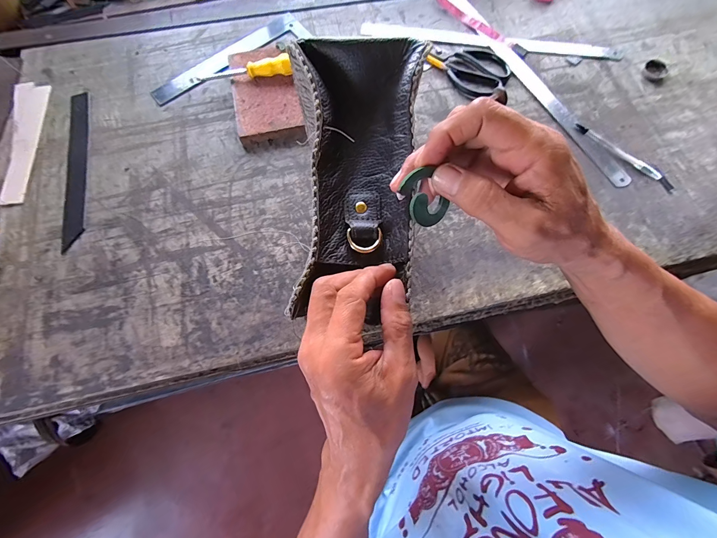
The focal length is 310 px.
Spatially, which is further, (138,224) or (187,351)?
(138,224)

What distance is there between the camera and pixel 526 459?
31.1 cm

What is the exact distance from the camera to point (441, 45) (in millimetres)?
594

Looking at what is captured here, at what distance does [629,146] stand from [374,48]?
0.53m

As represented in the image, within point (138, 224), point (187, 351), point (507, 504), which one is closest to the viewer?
point (507, 504)

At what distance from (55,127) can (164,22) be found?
0.967 ft

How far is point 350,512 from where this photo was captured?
0.20 metres

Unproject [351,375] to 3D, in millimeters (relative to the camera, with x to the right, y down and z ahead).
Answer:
(-4, 59, 172)

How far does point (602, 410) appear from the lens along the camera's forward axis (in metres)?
1.23

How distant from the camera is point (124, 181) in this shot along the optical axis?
52.0cm

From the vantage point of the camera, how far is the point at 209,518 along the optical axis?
42.46 inches

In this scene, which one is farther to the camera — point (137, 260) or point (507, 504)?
point (137, 260)

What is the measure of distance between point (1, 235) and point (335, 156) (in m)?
0.61

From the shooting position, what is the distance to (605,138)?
1.704 ft

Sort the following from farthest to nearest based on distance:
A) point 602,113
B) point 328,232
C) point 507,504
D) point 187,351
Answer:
1. point 602,113
2. point 187,351
3. point 507,504
4. point 328,232

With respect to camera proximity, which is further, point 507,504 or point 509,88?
point 509,88

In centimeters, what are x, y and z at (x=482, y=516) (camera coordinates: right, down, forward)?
(11.1, 22.2, 28.1)

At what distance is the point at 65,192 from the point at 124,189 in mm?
100

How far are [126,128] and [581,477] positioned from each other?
0.80 m

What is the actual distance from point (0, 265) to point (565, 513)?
30.50 inches

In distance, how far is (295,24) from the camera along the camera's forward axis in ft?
2.01

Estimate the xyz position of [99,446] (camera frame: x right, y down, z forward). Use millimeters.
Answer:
(-974, 667, 1183)

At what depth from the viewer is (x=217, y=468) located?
1.10m
